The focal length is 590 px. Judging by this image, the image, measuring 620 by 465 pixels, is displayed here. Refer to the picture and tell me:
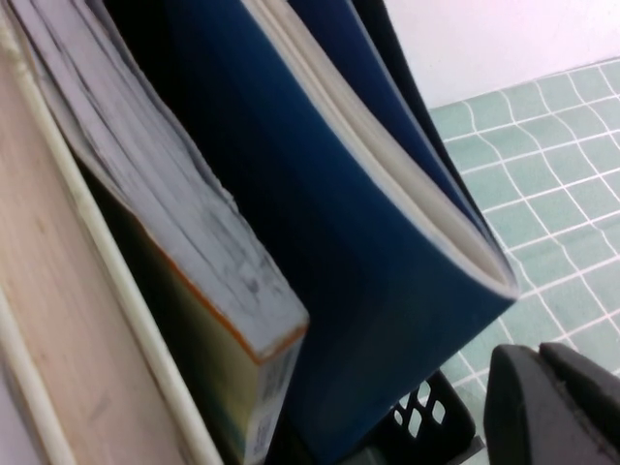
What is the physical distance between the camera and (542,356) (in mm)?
107

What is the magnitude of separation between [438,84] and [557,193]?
15.1 cm

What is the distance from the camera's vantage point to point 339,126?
0.365 ft

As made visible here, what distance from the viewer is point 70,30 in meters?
0.143

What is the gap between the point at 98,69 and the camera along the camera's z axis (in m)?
0.138

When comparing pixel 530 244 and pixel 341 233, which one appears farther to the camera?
pixel 530 244

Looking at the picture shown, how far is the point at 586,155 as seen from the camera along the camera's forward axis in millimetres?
594

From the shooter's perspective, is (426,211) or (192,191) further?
(192,191)

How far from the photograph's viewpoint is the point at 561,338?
469mm

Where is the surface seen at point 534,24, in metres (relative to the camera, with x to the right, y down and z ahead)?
(0.211, -0.203, 0.563)

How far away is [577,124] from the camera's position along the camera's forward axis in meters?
0.617

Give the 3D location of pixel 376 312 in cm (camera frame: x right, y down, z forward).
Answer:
(1.6, 1.8, 14.2)

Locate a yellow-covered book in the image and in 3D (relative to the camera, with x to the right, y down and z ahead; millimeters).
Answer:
[208,281], at (-20, 8, 116)

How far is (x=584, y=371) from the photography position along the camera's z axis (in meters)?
0.100

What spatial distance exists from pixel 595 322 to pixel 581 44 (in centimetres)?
32.2

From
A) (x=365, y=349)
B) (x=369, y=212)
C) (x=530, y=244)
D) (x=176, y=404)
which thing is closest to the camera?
(x=176, y=404)

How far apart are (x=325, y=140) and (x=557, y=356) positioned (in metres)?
0.059

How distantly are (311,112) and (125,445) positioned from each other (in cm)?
6.9
